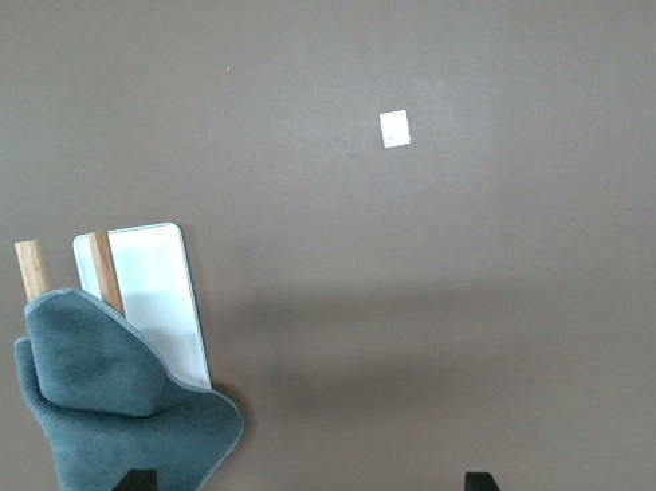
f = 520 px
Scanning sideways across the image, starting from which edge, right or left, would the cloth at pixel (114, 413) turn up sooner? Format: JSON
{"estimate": "left"}
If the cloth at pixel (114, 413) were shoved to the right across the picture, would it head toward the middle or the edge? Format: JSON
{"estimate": "the middle"}
